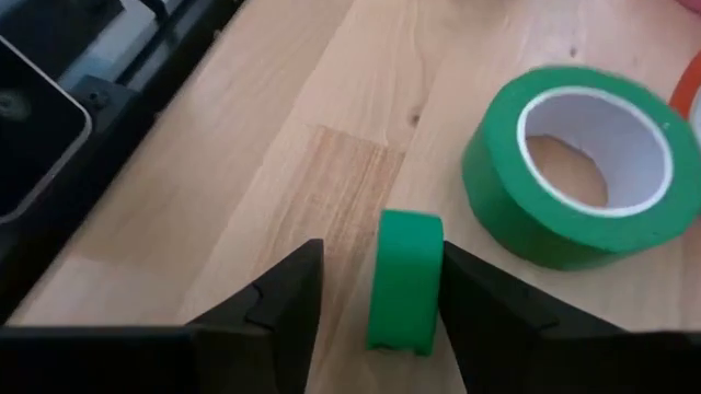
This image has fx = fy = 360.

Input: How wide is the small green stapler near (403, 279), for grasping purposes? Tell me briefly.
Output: Something like 0.017 m.
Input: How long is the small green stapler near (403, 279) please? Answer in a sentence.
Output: That's around 0.037 m.
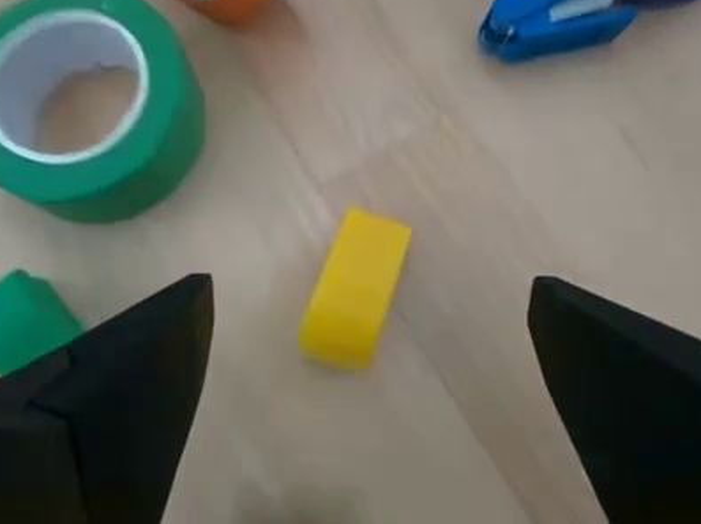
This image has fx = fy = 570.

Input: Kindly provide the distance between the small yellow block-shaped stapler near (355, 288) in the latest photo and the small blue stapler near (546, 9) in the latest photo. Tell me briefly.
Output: Close to 0.095 m.
